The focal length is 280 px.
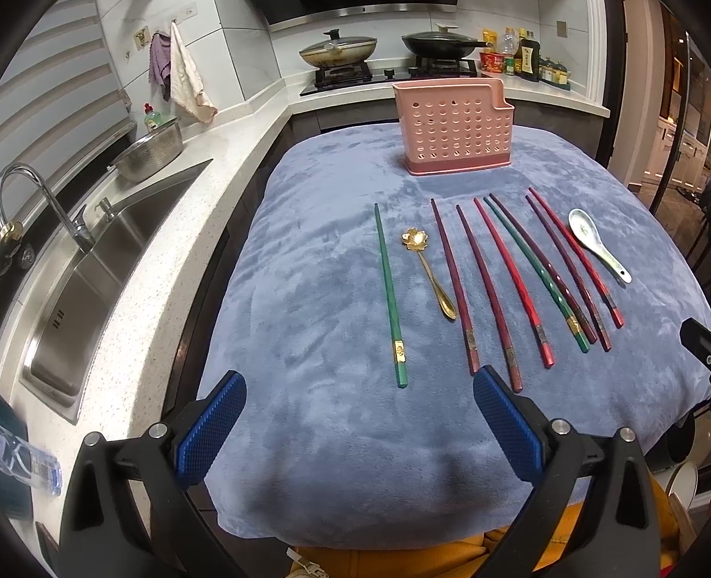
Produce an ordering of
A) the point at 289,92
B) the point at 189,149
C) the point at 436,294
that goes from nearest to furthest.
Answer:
the point at 436,294
the point at 189,149
the point at 289,92

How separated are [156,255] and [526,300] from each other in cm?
45.1

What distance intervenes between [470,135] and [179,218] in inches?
18.57

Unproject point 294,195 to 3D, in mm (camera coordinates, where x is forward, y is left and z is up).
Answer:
(430, 99, 153)

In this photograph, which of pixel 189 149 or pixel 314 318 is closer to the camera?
pixel 314 318

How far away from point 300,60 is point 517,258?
1.445 metres

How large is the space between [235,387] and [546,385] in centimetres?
22.5

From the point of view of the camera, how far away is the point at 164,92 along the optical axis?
1.964 feet

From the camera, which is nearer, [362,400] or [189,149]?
[362,400]

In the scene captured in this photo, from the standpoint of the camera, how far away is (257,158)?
52.0 cm

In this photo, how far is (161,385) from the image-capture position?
0.221 m

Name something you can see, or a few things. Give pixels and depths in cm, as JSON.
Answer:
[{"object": "lone green chopstick", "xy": [391, 295], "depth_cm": 26.3}, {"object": "dark purple chopstick", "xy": [457, 286], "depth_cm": 25.6}, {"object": "flower-shaped bowl", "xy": [429, 272], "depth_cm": 27.7}, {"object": "soft blue-grey plush cloth", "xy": [321, 447], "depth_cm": 18.5}]

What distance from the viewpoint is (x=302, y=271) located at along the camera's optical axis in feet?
0.986

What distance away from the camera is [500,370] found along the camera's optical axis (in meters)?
0.200

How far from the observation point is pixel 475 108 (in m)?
0.316

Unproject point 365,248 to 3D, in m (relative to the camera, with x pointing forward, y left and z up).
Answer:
(0.311, -0.012, 0.046)

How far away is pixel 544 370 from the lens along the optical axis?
189 mm

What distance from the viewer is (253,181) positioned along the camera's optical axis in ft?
1.671
